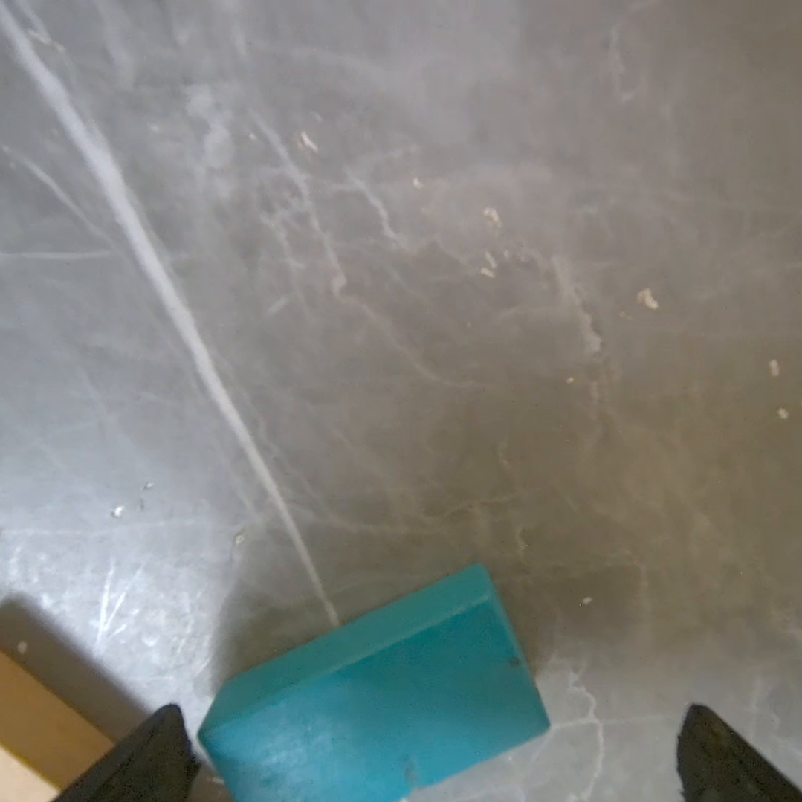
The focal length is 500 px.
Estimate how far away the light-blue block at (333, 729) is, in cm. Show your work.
Real span ≈ 5.9 cm
Opposite edges: (224, 779), (518, 645)
Span in the image = √((518 − 224)² + (779 − 645)²) = 323 px
Distance from the camera = focal length × real span / span in the image = 500 × 5.9 / 323 = 9.1 cm
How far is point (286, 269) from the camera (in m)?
0.092
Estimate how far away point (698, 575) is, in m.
0.107
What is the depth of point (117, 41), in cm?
8.5
